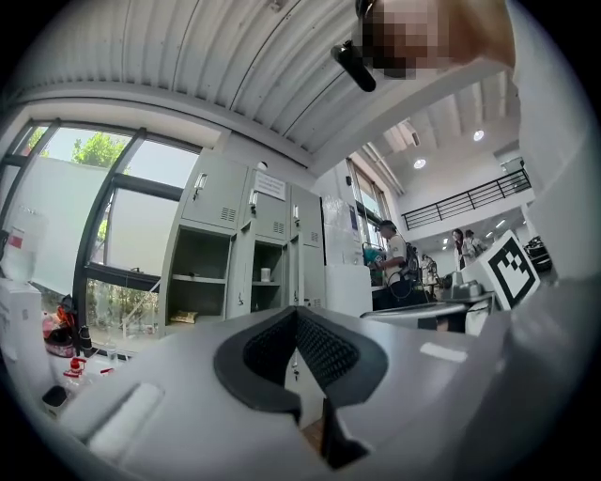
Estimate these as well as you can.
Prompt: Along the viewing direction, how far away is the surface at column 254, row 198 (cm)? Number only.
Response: 77.2

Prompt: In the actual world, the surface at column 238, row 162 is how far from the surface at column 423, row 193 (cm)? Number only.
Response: 722.6

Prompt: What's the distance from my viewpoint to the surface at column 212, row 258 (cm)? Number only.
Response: 87.9

